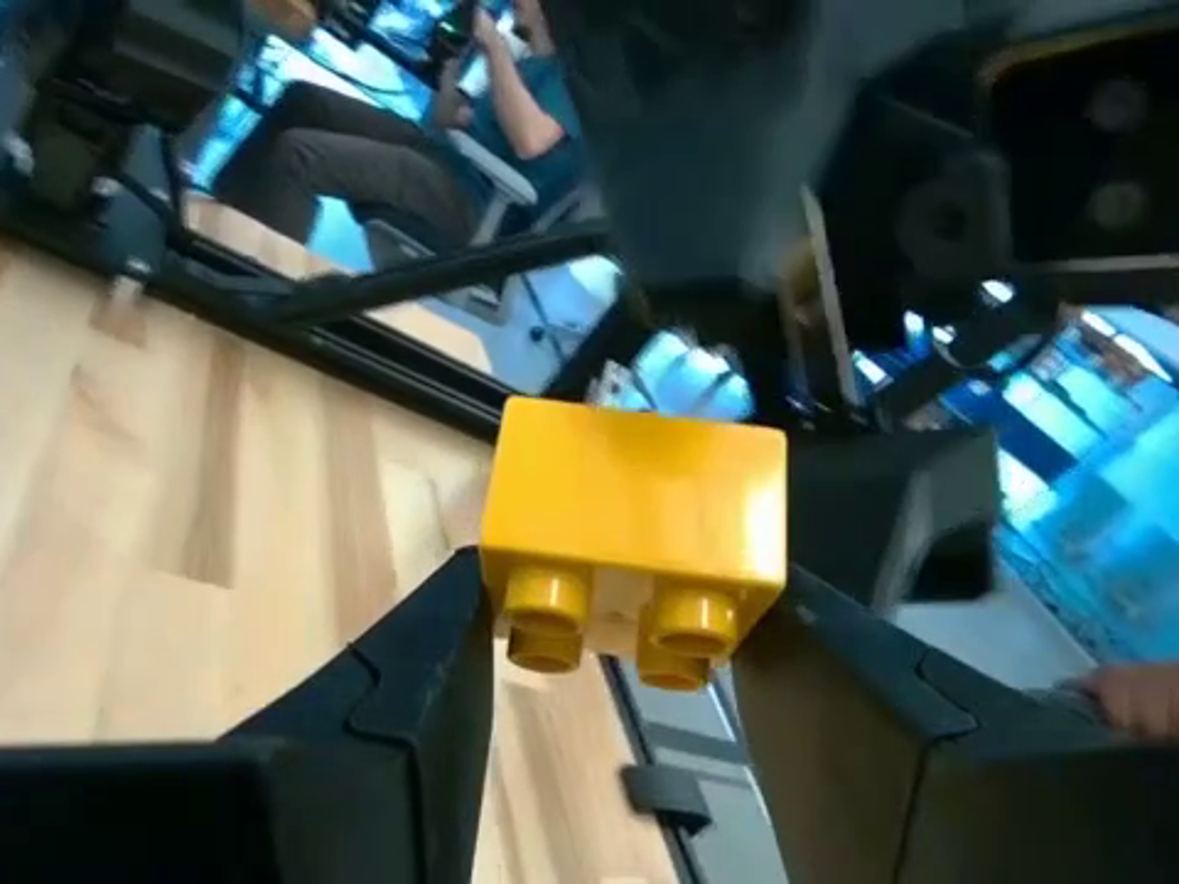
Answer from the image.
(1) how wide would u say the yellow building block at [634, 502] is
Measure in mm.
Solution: 33 millimeters.
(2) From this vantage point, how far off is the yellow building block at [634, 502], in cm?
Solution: 8.9 centimeters.
